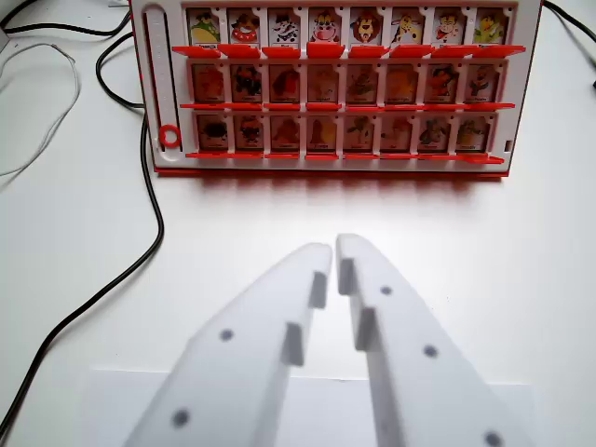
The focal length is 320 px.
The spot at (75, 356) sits 22cm from the camera.
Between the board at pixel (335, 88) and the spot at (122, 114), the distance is 22cm.
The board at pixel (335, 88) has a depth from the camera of 27cm.
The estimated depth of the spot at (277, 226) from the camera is 27cm.
